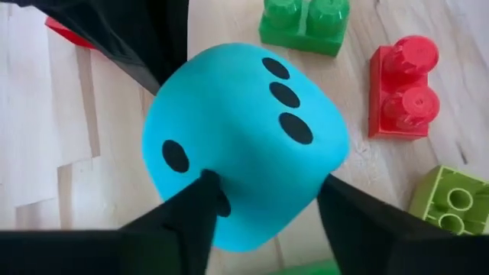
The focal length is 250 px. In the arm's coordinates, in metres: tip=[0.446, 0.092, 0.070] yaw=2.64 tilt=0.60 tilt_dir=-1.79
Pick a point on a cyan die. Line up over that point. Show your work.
Cyan die: at (244, 141)
Where the gripper would land: (269, 180)
Gap right in the picture: about -0.007 m
Gap up in the picture: about 0.013 m
Picture right, in the arm's axes = (cos(yaw), sin(yaw)) = (cos(2.64), sin(2.64)) = (-0.877, 0.481)
Picture up, in the arm's axes = (-sin(yaw), cos(yaw)) = (-0.481, -0.877)
Move = gap right * picture right + gap up * picture up = -0.007 * (-0.877, 0.481) + 0.013 * (-0.481, -0.877) = (0.000, -0.015) m
Target = tip + move = (0.446, 0.092) + (0.000, -0.015) = (0.446, 0.077) m
Distance to move = sqrt(0.000^2 + (-0.015)^2) = 0.015 m
Lined up already (within 0.02 m)? 0.015 < 0.02, so yes
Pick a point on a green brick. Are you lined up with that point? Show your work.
Green brick: at (302, 27)
Where the gripper would land: (269, 180)
Gap right in the picture: about 0.021 m
Gap up in the picture: about 0.114 m
Picture right, in the arm's axes = (cos(yaw), sin(yaw)) = (cos(2.64), sin(2.64)) = (-0.877, 0.481)
Picture up, in the arm's axes = (-sin(yaw), cos(yaw)) = (-0.481, -0.877)
Move = gap right * picture right + gap up * picture up = 0.021 * (-0.877, 0.481) + 0.114 * (-0.481, -0.877) = (-0.073, -0.090) m
Target = tip + move = (0.446, 0.092) + (-0.073, -0.090) = (0.373, 0.002) m
Distance to move = sqrt((-0.073)^2 + (-0.090)^2) = 0.116 m
Lined up (within 0.02 m)? 0.116 >= 0.02, so no
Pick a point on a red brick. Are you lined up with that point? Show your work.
Red brick: at (401, 92)
Where the gripper would land: (269, 180)
Gap right in the picture: about 0.076 m
Gap up in the picture: about 0.054 m
Picture right, in the arm's axes = (cos(yaw), sin(yaw)) = (cos(2.64), sin(2.64)) = (-0.877, 0.481)
Picture up, in the arm's axes = (-sin(yaw), cos(yaw)) = (-0.481, -0.877)
Move = gap right * picture right + gap up * picture up = 0.076 * (-0.877, 0.481) + 0.054 * (-0.481, -0.877) = (-0.093, -0.011) m
Target = tip + move = (0.446, 0.092) + (-0.093, -0.011) = (0.353, 0.081) m
Distance to move = sqrt((-0.093)^2 + (-0.011)^2) = 0.094 m
Lined up (within 0.02 m)? 0.094 >= 0.02, so no
